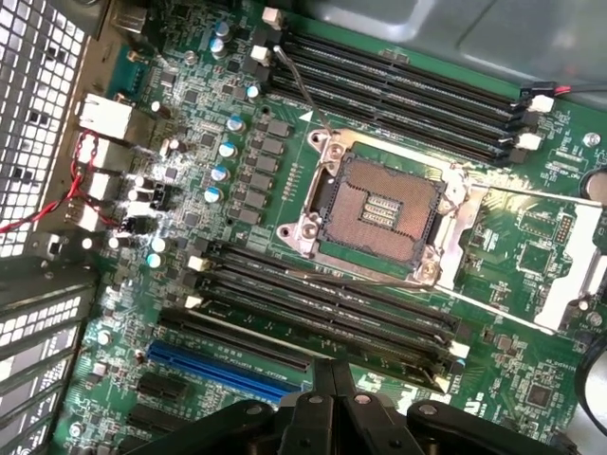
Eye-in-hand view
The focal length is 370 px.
### What's the z-distance of the empty processor socket near (380, 209) from the camera?
213 millimeters

### Which one is more distant from the lens: point (466, 318) or point (515, 24)?
point (466, 318)

### distance from camera to point (25, 165)?
166 millimeters

### Which is nearer to us in this shot, point (555, 27) or point (190, 170)?
point (555, 27)

